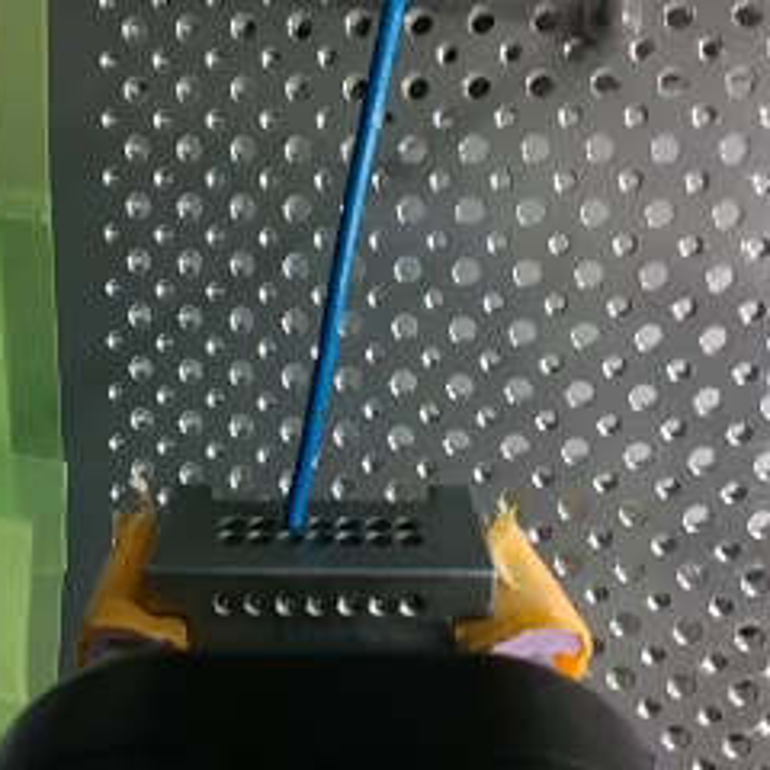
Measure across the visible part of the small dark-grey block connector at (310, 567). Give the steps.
Real size ~ 4.0 cm
Opposite edges: (149, 567), (492, 567)
Size in the image = 492 - 149 = 343 px
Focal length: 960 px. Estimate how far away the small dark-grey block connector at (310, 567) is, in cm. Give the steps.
Depth = focal length * real size / size in the image = 960 * 4.0 / 343 = 11.2 cm
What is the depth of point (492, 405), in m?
0.334
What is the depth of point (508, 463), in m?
0.336
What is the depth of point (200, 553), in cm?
11.5
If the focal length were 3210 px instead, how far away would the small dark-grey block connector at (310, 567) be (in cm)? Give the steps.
Depth = focal length * real size / size in the image = 3210 * 4.0 / 343 = 37.4 cm
